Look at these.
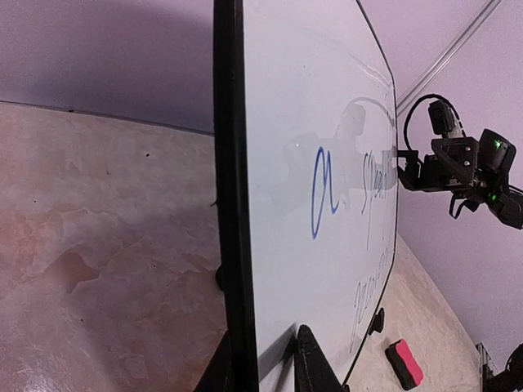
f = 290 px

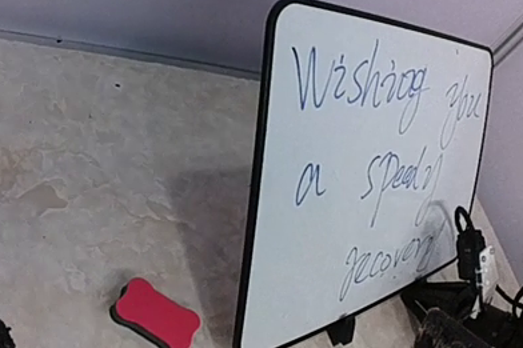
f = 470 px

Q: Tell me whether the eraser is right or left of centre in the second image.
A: left
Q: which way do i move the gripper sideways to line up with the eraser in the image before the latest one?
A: right
